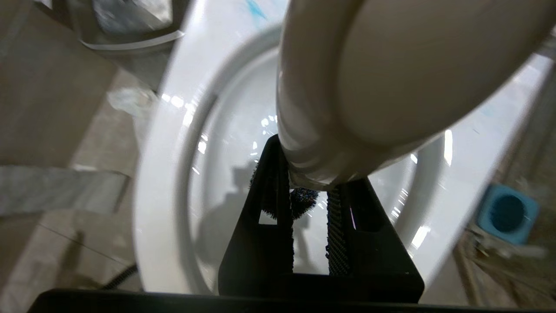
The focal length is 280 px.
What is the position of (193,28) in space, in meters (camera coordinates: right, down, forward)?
(-0.092, -0.139, 0.300)

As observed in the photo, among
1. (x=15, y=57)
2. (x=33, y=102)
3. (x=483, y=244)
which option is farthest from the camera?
(x=483, y=244)

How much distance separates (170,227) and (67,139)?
53.7 centimetres

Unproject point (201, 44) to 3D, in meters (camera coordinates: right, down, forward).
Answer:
(-0.083, -0.122, 0.301)

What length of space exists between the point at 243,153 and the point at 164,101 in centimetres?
15.6

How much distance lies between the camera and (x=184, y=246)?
1.015 feet

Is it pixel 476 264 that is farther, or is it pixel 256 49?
pixel 476 264

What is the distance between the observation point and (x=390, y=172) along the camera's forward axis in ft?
1.290

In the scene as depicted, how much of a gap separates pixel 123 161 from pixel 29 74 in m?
0.275

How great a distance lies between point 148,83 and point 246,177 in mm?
368

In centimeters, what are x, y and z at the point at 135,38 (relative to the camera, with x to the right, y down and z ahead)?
(-21.7, -18.0, 42.2)

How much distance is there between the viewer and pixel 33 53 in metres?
0.485

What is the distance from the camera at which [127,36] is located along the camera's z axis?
424 millimetres

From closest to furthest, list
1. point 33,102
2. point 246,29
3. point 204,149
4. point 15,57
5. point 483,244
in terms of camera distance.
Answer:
1. point 246,29
2. point 204,149
3. point 15,57
4. point 33,102
5. point 483,244

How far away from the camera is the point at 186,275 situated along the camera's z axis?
30.1 cm

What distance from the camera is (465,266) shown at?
2.310 ft

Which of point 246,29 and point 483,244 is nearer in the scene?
point 246,29

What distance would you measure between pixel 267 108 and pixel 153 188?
0.208m

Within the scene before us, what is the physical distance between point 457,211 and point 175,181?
1.030 feet

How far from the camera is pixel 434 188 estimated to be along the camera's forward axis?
12.58 inches

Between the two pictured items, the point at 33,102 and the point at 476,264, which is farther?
the point at 476,264

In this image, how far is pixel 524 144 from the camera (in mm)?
687

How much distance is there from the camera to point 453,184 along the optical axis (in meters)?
0.313
